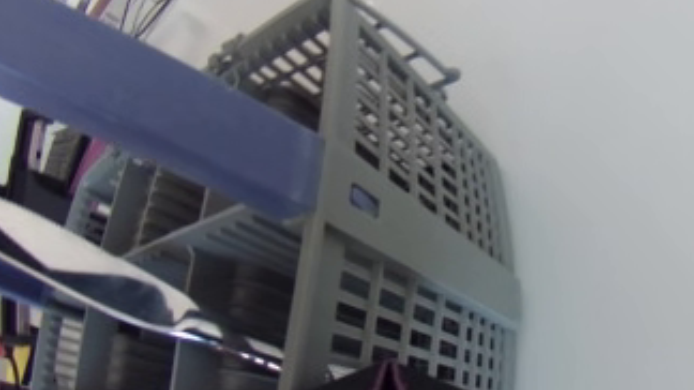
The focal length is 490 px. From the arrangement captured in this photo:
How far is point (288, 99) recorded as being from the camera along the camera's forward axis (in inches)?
7.84

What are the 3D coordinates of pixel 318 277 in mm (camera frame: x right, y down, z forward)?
(-7, 19, 111)

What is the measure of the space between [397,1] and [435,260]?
25.2cm

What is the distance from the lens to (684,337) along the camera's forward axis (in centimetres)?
13.2

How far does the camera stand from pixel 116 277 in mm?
136

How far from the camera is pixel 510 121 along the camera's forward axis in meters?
0.224

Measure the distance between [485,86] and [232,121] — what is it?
173 mm

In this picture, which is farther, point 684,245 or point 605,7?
point 605,7

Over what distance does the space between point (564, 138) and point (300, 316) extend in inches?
5.94

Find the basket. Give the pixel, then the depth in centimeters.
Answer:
(371, 226), 12.6 centimeters

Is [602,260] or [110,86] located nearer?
[110,86]

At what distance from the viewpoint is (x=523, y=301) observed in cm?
18.1

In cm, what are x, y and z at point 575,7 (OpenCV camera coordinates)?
(11.8, -10.3, 22.5)

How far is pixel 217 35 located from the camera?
0.578 m

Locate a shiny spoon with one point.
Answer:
(50, 271)

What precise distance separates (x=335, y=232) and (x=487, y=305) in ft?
0.234

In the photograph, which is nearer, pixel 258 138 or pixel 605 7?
pixel 258 138

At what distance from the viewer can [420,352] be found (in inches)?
5.45

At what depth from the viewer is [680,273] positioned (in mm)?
142
